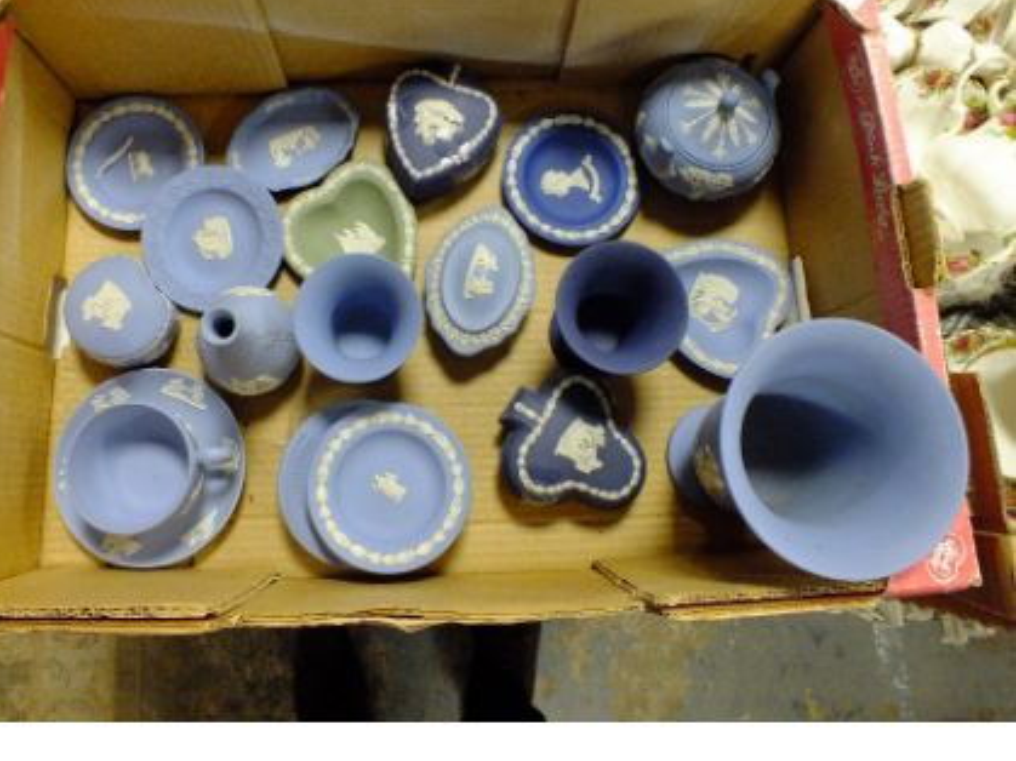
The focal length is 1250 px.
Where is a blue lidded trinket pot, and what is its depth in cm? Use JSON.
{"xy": [481, 282], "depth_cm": 86.6}
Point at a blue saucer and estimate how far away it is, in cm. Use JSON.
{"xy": [202, 430], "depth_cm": 85.4}
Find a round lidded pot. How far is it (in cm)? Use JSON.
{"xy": [709, 129], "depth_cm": 86.7}
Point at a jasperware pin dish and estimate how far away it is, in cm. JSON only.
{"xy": [212, 236], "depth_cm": 90.3}
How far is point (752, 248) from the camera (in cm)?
90.6
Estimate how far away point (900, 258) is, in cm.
77.1
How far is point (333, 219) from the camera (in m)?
0.91
